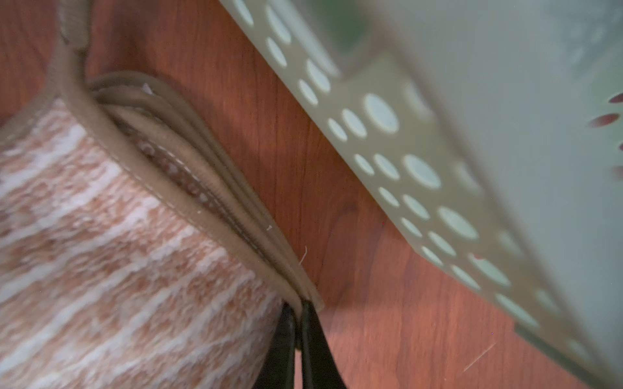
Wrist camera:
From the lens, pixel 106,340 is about 6.9 cm away.
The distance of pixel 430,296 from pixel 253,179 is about 10.8 cm.
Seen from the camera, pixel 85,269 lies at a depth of 6.8 cm.
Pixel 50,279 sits 6.5 cm from the camera.
